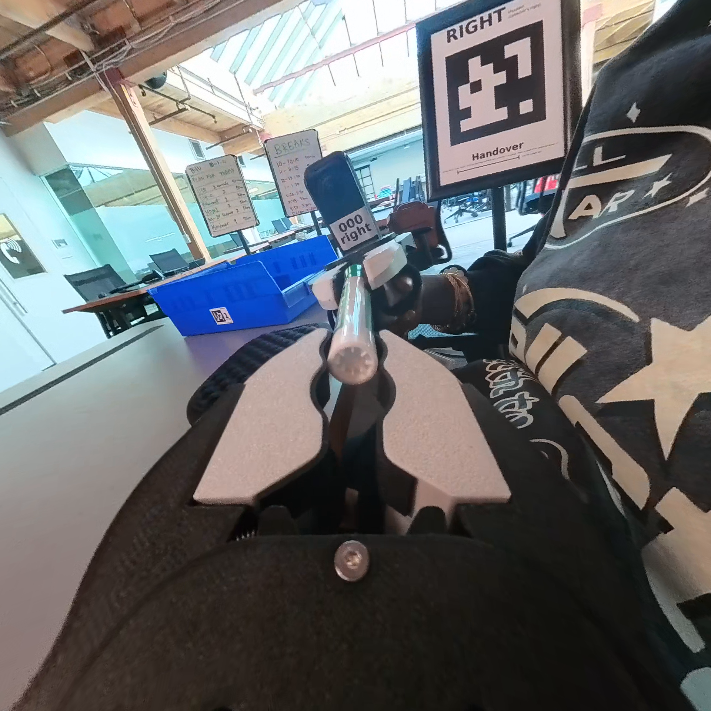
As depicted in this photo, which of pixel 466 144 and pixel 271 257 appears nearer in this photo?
pixel 466 144

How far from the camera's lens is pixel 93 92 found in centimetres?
370.9

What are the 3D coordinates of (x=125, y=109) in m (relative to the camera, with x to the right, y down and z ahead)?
(-2.896, -3.096, 3.754)

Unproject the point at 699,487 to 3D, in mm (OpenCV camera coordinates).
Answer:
(91, 35, 79)

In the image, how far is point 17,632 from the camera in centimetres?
14.0

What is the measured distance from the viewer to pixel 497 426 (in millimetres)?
79

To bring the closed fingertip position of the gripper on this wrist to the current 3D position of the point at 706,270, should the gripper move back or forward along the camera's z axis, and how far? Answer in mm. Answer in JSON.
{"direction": "back", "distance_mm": 48}

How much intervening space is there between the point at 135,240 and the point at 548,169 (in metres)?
6.193

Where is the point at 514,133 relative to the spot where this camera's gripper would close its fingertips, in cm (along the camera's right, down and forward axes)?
(27.3, -37.0, 36.7)

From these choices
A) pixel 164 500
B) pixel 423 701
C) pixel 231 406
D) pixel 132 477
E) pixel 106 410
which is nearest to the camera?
pixel 423 701

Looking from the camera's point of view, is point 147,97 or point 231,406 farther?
point 147,97

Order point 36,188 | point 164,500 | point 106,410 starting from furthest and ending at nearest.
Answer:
point 36,188 > point 106,410 > point 164,500

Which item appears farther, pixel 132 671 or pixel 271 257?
pixel 271 257

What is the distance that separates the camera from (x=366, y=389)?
253mm

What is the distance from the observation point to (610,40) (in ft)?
14.800

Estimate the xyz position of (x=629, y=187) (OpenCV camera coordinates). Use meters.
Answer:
(0.141, -0.087, 0.154)

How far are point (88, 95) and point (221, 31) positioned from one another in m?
1.951

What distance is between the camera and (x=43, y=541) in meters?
0.189

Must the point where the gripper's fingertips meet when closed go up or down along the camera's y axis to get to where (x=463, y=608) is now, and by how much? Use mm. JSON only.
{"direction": "down", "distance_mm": 47}

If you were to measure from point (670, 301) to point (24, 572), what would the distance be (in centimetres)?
33.5

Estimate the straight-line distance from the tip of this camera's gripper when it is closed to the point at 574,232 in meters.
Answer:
0.170

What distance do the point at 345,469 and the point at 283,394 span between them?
0.110 m

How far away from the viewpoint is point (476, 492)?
64mm

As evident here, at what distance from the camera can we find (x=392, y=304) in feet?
0.819

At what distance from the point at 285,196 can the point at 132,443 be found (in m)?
1.452

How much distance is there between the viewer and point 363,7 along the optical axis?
4.137 m

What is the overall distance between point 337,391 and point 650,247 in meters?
0.206
